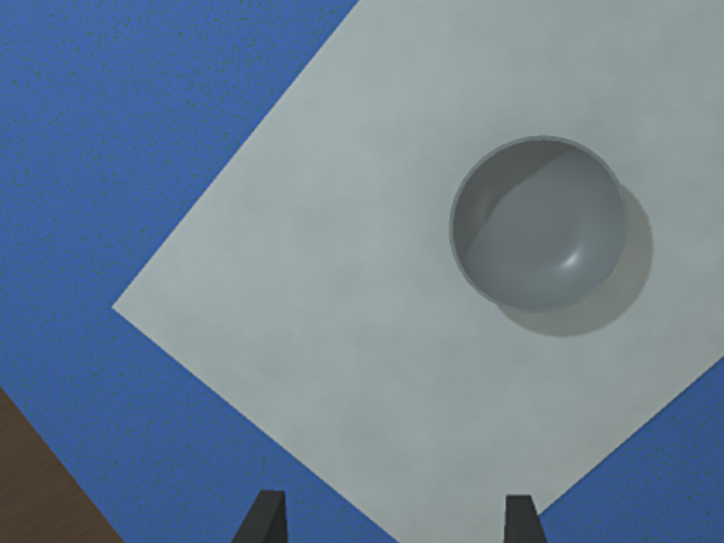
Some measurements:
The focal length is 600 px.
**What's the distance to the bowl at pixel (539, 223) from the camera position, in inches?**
approximately 19 inches

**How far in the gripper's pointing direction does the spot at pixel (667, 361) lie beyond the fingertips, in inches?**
approximately 13 inches

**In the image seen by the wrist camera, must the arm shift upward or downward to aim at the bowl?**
up

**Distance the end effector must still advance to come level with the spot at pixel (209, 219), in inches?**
approximately 13 inches

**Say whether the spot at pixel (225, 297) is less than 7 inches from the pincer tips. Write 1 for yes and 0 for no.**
0

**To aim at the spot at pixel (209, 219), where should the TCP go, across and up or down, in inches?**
left 7 inches and up 1 inch

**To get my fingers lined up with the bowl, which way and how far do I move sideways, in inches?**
right 4 inches

